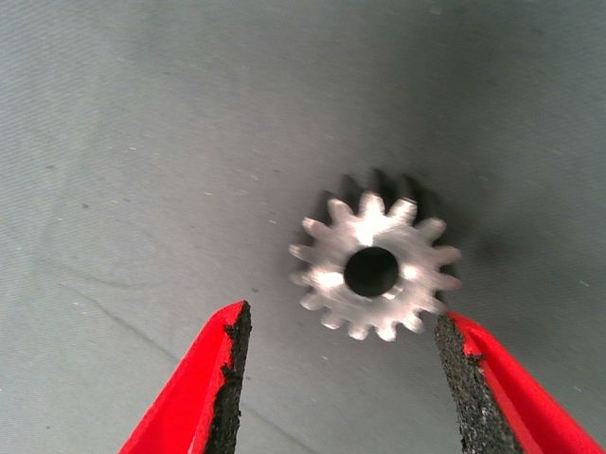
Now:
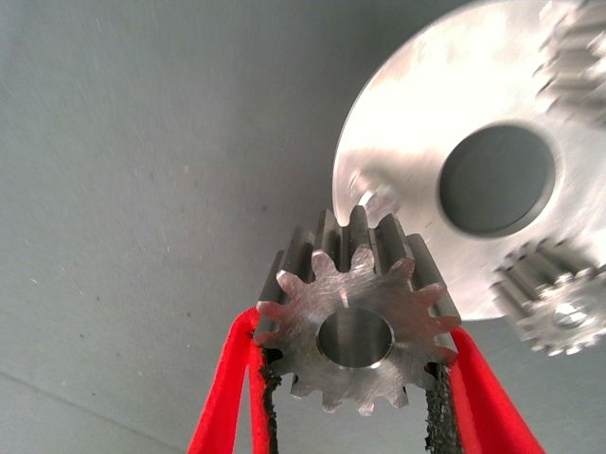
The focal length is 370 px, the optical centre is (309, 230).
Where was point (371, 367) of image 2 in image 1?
moved
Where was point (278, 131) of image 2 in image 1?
out of view
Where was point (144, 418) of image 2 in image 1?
[308, 427]
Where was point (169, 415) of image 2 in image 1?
[346, 429]
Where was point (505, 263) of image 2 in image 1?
out of view
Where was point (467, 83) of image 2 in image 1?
out of view
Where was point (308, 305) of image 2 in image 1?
moved
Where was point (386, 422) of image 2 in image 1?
out of view
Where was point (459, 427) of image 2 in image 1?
on the gripper
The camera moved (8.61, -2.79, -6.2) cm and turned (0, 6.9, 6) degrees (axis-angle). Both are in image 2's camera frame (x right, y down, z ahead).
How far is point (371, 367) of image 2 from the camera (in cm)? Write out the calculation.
In image 1: it moved, so can't triangulate
Depth by eye ≈ 7.7 cm
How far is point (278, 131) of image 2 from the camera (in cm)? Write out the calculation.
In image 1: out of view, so can't triangulate
Depth by eye ≈ 14.8 cm
